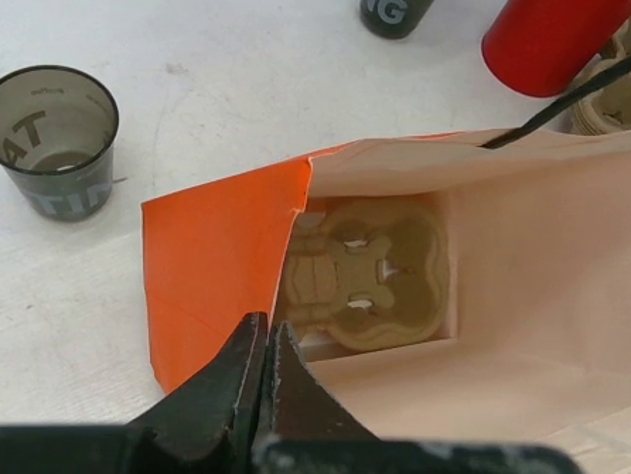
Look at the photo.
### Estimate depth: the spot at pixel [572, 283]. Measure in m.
0.335 m

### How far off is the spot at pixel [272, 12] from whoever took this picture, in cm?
57.7 cm

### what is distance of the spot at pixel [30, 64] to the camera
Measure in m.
0.481 m

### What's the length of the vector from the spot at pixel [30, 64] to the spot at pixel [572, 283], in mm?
464 mm

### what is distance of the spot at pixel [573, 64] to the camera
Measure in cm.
57.2 cm

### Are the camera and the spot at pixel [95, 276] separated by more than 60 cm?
No

